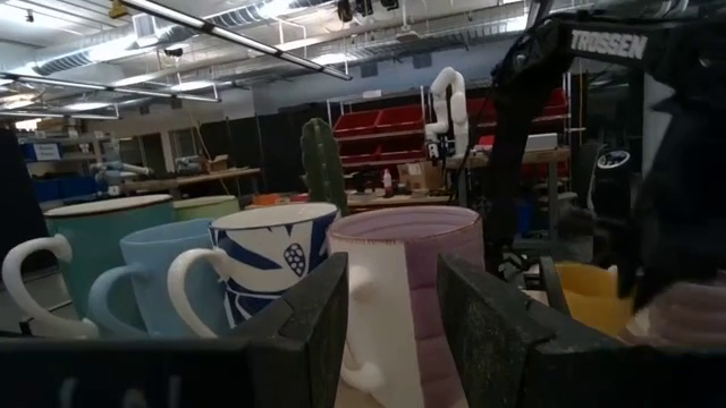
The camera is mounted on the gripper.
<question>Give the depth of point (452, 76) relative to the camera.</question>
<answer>2.17 m</answer>
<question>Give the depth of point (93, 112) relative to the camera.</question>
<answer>4.62 m</answer>
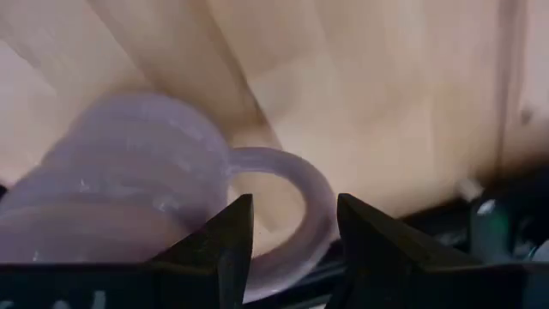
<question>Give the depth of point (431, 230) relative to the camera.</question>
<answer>0.20 m</answer>
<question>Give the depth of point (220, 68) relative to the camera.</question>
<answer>0.13 m</answer>
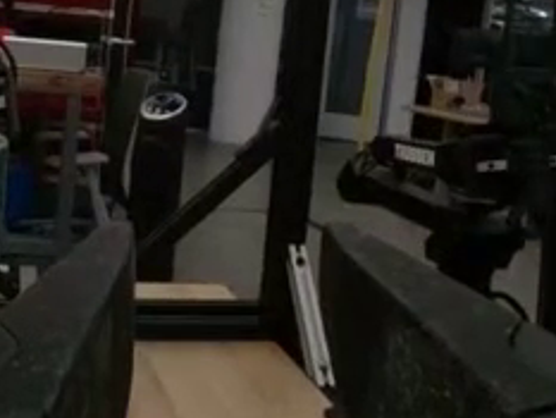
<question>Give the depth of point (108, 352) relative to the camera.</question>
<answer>0.08 m</answer>
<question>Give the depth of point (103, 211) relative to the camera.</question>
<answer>2.76 m</answer>
